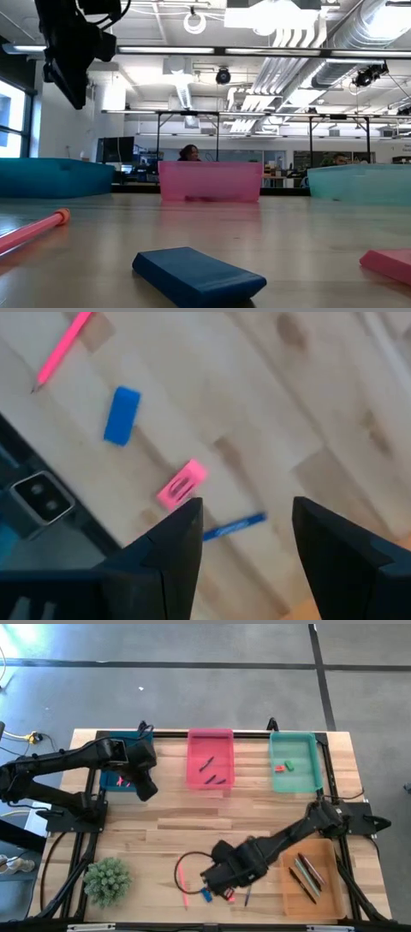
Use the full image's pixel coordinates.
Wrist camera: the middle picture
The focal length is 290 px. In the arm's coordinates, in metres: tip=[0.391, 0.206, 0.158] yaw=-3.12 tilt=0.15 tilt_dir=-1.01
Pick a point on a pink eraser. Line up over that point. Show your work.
Pink eraser: pixel (180, 485)
Going straight down, the gripper lands at: (249, 440)
Offset right in the picture ~ -0.064 m
Offset up in the picture ~ -0.042 m
Picture right, in the arm's axes = (cos(yaw), sin(yaw)) = (cos(-3.12), sin(-3.12)) = (-1.000, -0.022)
Picture up, in the arm's axes = (-sin(yaw), cos(yaw)) = (0.022, -1.000)
Move = offset right * picture right + offset up * picture up = -0.064 * (-1.000, -0.022) + (-0.042) * (0.022, -1.000) = (0.063, 0.043) m
New position = tip + move = (0.391, 0.206) + (0.063, 0.043) = (0.454, 0.249) m
Distance to move = sqrt(0.063**2 + 0.043**2) = 0.076 m
Lined up before the move (within 0.02 m)? 0.076 >= 0.02, so no
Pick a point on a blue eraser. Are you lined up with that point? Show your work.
Blue eraser: pixel (123, 414)
Going straight down, the gripper lands at: (249, 440)
Offset right in the picture ~ -0.113 m
Offset up in the picture ~ 0.023 m
Picture right, in the arm's axes = (cos(yaw), sin(yaw)) = (cos(-3.12), sin(-3.12)) = (-1.000, -0.022)
Picture up, in the arm's axes = (-sin(yaw), cos(yaw)) = (0.022, -1.000)
Move = offset right * picture right + offset up * picture up = -0.113 * (-1.000, -0.022) + 0.023 * (0.022, -1.000) = (0.114, -0.021) m
New position = tip + move = (0.391, 0.206) + (0.114, -0.021) = (0.505, 0.185) m
Distance to move = sqrt(0.114**2 + (-0.021)**2) = 0.116 m
Lined up (within 0.02 m)? 0.116 >= 0.02, so no
